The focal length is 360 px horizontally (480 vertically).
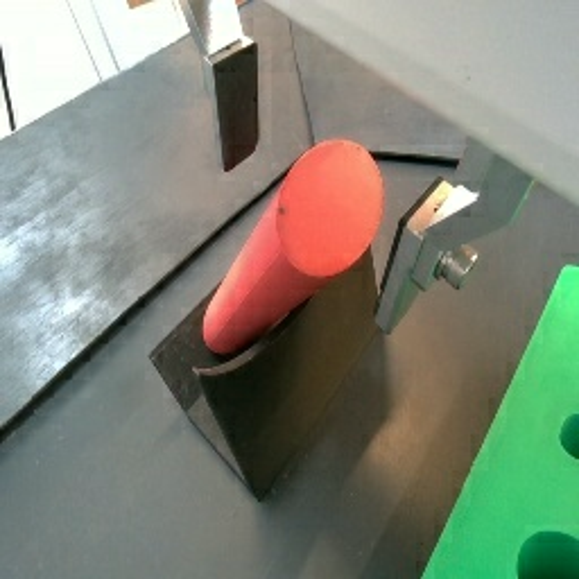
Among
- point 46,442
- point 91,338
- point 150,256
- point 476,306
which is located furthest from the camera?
point 150,256

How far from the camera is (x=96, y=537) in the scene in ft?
0.690

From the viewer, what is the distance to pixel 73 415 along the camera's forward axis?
0.292 meters

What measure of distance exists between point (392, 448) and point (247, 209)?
30.0 cm

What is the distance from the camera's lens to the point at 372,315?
0.233m

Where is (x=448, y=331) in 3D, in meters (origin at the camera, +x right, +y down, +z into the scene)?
(0.105, 0.019, 0.222)

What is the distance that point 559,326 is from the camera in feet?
0.459

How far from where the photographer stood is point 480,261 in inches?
9.86

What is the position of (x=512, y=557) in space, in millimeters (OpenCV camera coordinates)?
(65, 56, 99)

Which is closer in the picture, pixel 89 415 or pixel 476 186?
pixel 476 186

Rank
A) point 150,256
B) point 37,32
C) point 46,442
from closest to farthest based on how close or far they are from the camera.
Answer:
point 46,442
point 150,256
point 37,32

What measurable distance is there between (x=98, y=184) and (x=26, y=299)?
0.374 ft

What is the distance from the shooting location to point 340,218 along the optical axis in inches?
5.21

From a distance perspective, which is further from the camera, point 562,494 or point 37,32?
point 37,32

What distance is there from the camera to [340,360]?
0.218 meters

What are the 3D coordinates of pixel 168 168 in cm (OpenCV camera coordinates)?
(-13.2, -10.7, 40.9)

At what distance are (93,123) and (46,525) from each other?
0.317 meters

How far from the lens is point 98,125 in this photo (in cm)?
40.1

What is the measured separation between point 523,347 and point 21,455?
0.362 m

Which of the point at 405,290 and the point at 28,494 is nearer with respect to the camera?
the point at 405,290

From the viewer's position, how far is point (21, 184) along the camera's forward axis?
35.9 cm

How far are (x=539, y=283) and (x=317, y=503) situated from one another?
0.565 feet

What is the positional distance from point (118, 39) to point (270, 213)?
0.486 m
